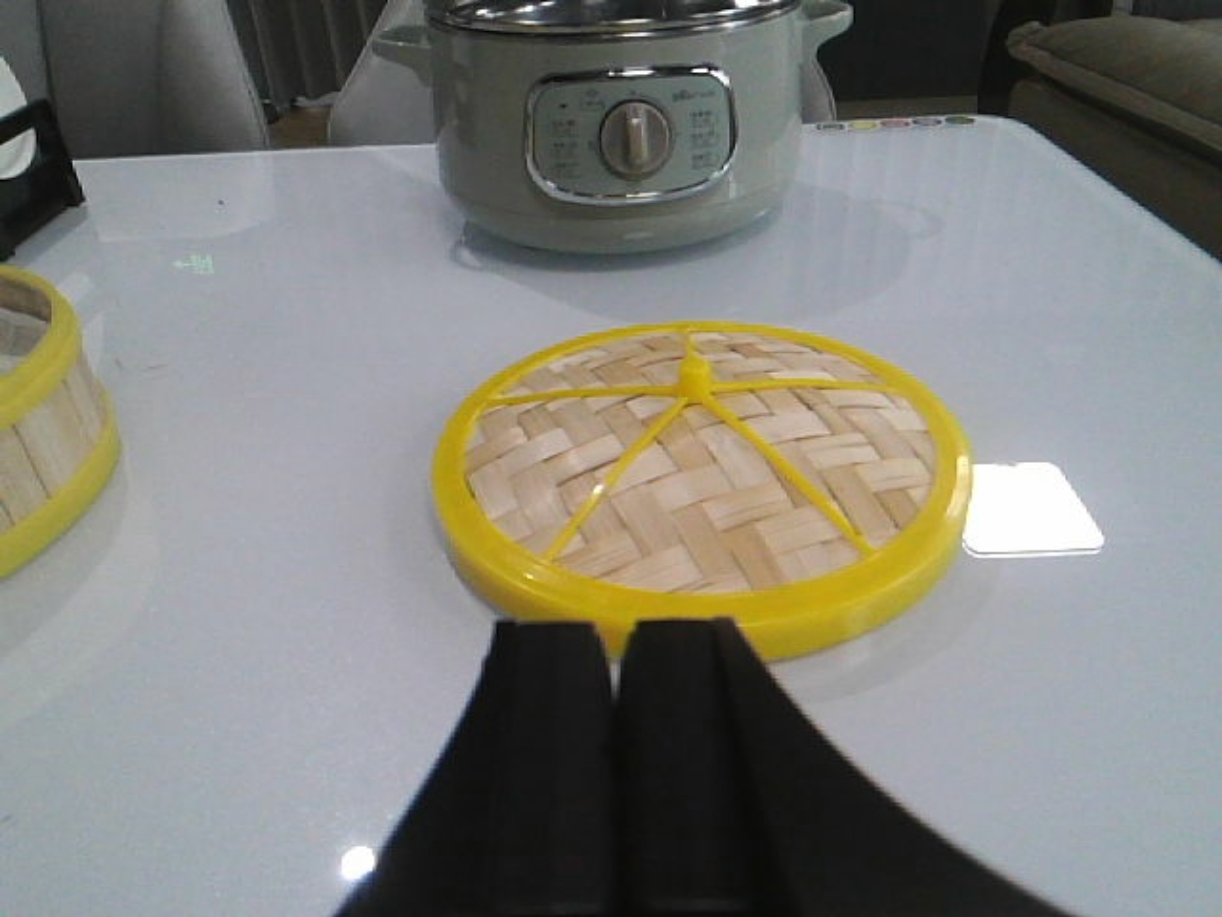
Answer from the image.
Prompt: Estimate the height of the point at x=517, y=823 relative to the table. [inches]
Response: 6.9 in

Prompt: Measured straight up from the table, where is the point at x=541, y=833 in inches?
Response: 7.0 in

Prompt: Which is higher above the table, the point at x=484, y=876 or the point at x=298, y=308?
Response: the point at x=484, y=876

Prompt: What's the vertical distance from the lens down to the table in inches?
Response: 9.6 in

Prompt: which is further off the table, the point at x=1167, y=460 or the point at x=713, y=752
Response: the point at x=713, y=752

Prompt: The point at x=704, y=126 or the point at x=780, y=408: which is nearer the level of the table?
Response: the point at x=780, y=408

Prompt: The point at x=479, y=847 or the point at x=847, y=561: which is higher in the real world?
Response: the point at x=479, y=847

